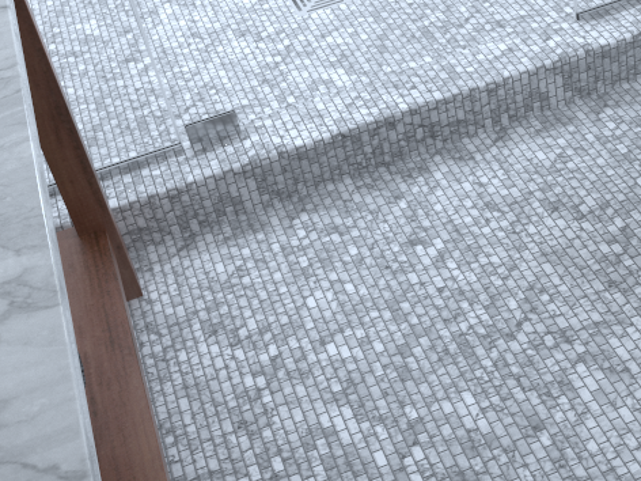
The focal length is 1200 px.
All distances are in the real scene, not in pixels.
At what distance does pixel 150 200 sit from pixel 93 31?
7.43 feet

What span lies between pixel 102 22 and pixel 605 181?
2.63 meters

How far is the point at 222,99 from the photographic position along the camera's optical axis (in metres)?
4.01

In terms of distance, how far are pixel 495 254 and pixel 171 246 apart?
24.0 inches

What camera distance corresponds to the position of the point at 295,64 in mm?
4012

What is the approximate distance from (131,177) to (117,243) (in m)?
0.22

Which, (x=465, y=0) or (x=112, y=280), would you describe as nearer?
(x=112, y=280)

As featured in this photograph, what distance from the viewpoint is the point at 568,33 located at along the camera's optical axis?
93.2 inches

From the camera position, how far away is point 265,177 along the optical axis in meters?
2.27

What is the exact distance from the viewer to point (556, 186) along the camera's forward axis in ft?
7.12

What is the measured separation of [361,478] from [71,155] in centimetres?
70

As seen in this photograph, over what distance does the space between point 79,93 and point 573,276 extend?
262cm

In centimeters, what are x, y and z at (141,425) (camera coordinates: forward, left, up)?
(170, 24, -25)

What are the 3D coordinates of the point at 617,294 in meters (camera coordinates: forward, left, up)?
(1.92, -0.48, -0.09)

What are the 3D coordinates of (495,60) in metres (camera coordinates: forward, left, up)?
(2.34, -0.34, 0.36)

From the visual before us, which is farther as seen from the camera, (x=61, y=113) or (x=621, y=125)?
(x=621, y=125)

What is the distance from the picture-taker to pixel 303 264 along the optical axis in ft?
7.06

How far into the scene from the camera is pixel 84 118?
164 inches

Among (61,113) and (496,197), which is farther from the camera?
(496,197)

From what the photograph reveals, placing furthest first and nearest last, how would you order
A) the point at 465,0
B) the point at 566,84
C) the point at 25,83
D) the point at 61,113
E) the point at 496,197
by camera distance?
1. the point at 465,0
2. the point at 566,84
3. the point at 496,197
4. the point at 61,113
5. the point at 25,83

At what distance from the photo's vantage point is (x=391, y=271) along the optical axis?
2.09m

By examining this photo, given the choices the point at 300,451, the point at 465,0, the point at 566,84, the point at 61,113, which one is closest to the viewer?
the point at 300,451

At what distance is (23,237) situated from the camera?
844mm
